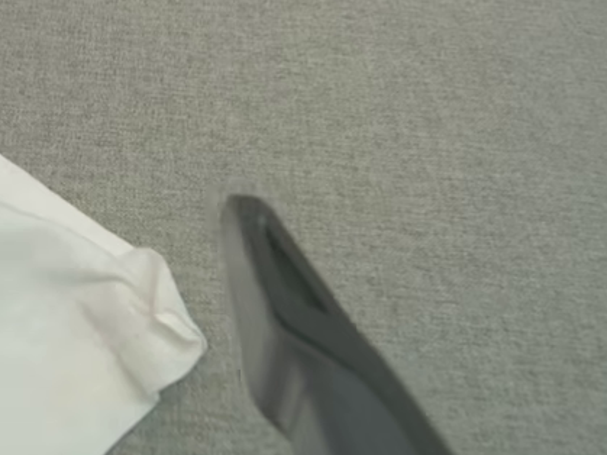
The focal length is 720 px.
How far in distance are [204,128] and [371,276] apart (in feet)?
0.200

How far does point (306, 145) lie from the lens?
221 mm

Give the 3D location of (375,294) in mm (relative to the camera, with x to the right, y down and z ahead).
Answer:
(16, 16, 197)

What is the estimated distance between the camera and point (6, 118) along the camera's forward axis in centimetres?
19.2

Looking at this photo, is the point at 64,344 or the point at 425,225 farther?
the point at 425,225

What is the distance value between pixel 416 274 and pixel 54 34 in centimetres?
13.0

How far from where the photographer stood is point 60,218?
0.171 m

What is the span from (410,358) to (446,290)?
24 mm

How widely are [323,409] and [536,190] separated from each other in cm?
16.9

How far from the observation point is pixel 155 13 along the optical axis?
239 mm

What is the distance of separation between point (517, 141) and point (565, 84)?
4.0cm

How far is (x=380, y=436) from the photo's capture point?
0.080 metres

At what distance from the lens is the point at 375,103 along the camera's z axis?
24.1 cm

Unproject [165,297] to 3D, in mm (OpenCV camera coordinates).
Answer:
(-31, 17, 166)

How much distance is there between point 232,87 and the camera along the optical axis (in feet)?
0.743

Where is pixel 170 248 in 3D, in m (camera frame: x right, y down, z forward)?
(-0.033, 0.006, 0.184)

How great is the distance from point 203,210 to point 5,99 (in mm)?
68

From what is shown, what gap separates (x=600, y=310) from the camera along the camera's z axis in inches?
8.55

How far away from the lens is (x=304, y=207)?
206 mm
